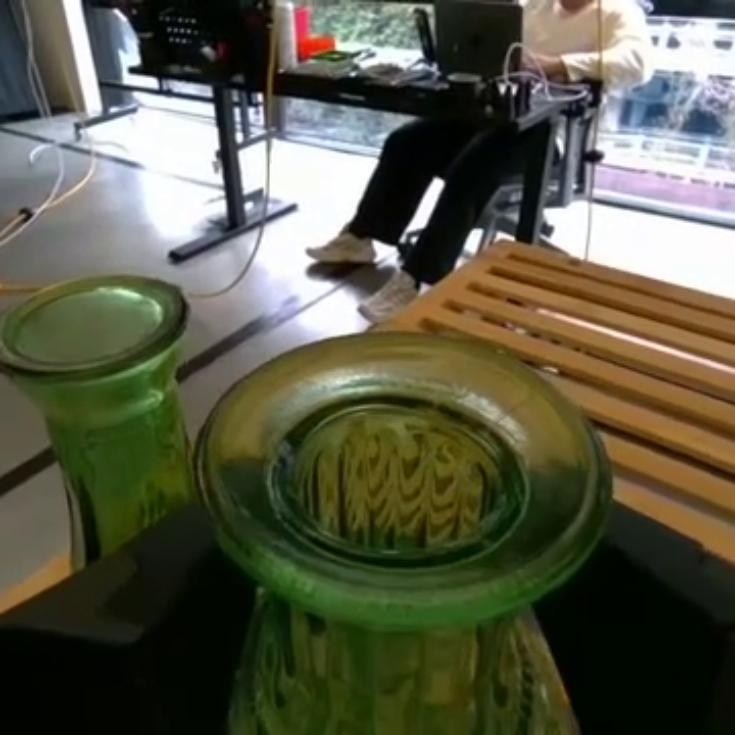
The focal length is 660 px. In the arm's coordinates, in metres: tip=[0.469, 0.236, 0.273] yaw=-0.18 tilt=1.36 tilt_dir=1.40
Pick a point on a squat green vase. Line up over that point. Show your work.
Squat green vase: at (407, 486)
Spot straight below the gripper: (385, 489)
Error right in the picture ≈ 0.000 m
Error up in the picture ≈ -0.022 m
Picture right, in the arm's axes = (cos(yaw), sin(yaw)) = (cos(-0.18), sin(-0.18)) = (0.984, -0.179)
Picture up, in the arm's axes = (-sin(yaw), cos(yaw)) = (0.179, 0.984)
Move = error right × picture right + error up × picture up = 0.000 × (0.984, -0.179) + (-0.022) × (0.179, 0.984) = (-0.004, -0.022) m
Goal = tip + move = (0.469, 0.236) + (-0.004, -0.022) = (0.465, 0.214) m
Distance to move = √((-0.004)² + (-0.022)²) = 0.022 m
Lined up before the move (within 0.02 m)? 0.022 ≥ 0.02, so no
